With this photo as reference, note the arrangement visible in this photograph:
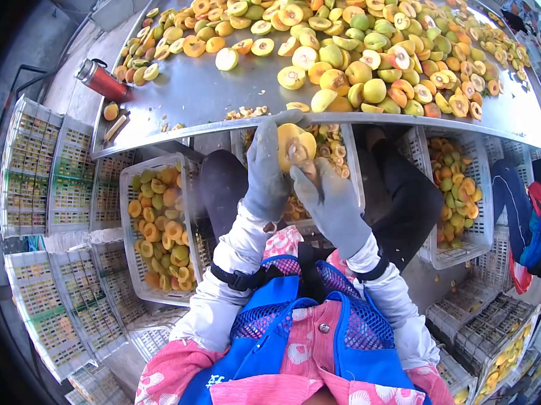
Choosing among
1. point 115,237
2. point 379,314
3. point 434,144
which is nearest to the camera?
point 379,314

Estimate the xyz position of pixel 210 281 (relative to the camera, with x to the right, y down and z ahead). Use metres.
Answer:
(-0.101, 0.129, 0.314)

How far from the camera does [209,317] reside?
262 mm

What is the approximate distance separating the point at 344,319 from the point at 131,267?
811mm

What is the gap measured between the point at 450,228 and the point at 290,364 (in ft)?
2.58

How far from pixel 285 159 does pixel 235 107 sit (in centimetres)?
28.2

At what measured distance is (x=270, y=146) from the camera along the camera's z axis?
9.83 inches

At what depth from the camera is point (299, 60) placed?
418mm

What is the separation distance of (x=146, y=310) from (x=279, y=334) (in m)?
1.20

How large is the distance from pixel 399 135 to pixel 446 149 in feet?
0.77

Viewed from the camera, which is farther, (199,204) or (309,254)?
(199,204)

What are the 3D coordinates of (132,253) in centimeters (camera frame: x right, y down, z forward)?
(-56.6, 20.9, 69.1)

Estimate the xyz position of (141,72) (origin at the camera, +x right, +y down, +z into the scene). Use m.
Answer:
(-0.463, -0.434, 0.509)

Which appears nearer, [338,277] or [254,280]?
[254,280]

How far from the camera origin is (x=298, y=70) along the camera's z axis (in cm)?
41.1

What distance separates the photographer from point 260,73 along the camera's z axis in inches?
18.34

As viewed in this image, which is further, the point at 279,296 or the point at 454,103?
the point at 454,103

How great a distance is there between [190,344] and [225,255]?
14.5 cm

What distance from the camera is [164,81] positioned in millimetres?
514

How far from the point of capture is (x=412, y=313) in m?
0.25

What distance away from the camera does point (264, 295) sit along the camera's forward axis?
0.970 ft

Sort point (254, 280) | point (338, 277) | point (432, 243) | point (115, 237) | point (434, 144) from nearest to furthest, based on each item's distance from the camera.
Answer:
1. point (254, 280)
2. point (338, 277)
3. point (432, 243)
4. point (434, 144)
5. point (115, 237)

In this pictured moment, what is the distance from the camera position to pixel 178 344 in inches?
8.00
